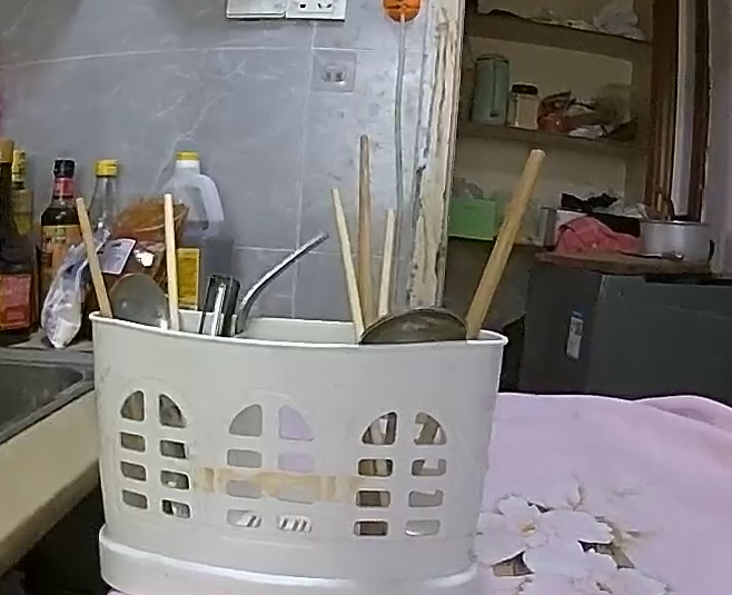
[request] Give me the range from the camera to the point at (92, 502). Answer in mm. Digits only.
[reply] 413
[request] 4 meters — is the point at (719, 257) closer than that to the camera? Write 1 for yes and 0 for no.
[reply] 1
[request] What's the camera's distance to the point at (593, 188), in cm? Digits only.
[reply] 223.7
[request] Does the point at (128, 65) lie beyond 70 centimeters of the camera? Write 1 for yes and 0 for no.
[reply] 1
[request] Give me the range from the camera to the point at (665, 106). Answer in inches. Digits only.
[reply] 81.4
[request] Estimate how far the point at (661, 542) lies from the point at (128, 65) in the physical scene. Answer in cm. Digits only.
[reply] 93.2
